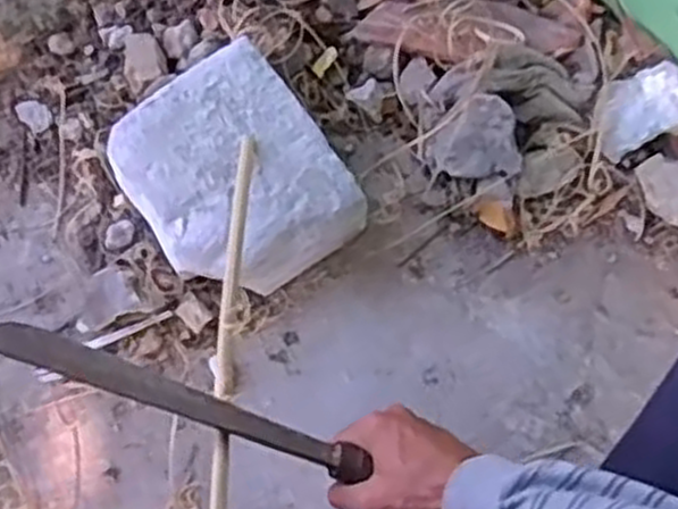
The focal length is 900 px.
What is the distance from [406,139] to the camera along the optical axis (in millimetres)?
1014

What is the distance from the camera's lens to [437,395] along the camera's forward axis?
944mm

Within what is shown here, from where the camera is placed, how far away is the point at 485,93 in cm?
95.3

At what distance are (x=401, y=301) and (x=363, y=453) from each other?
1.028 feet

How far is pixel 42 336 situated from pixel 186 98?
0.349 metres

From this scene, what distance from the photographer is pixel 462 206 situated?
3.244 feet

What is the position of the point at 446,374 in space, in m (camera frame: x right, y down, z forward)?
(0.110, 0.122, 0.951)

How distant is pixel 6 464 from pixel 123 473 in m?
0.118

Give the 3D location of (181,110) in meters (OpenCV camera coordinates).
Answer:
(-0.162, -0.148, 0.911)

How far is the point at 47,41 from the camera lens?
1.043 metres

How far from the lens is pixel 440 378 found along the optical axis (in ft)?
3.116

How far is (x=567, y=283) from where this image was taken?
3.193 ft

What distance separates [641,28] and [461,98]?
212 millimetres

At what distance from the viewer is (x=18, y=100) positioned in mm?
1018

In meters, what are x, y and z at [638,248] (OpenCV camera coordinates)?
(0.318, -0.008, 0.988)

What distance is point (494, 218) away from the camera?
982mm
